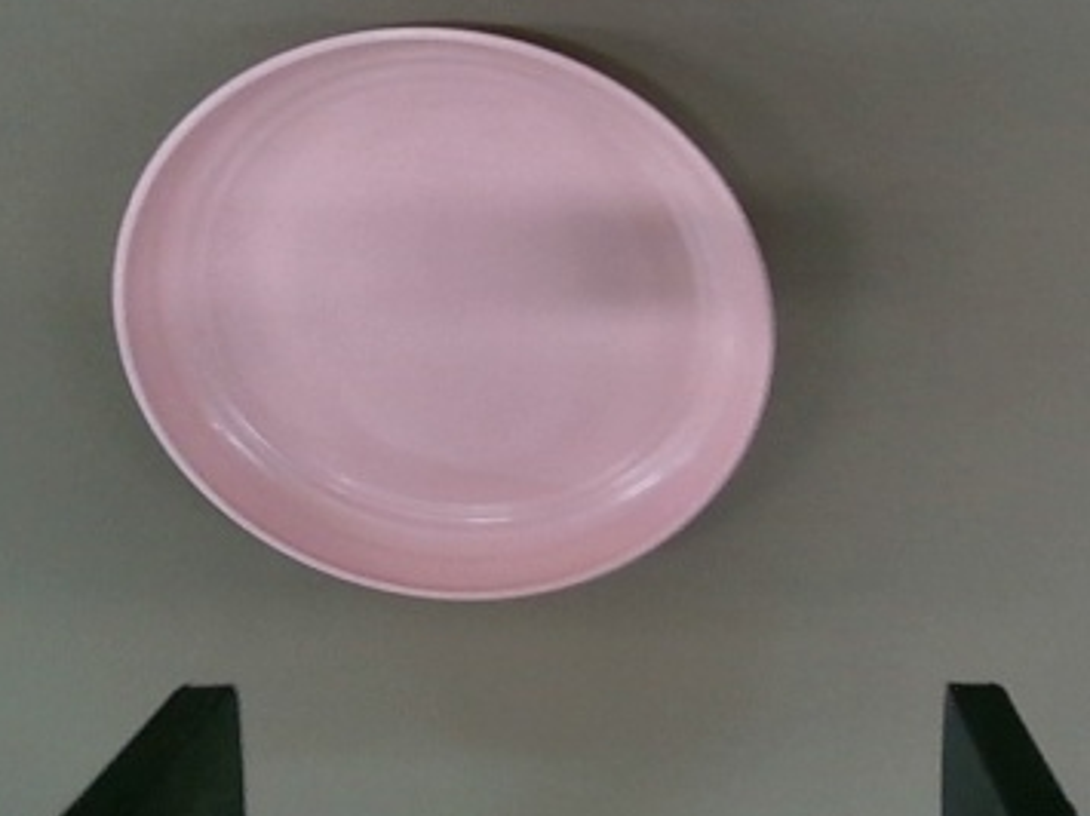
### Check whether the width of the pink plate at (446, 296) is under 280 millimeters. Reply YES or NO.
YES

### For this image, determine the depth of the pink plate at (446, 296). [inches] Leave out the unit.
14.8

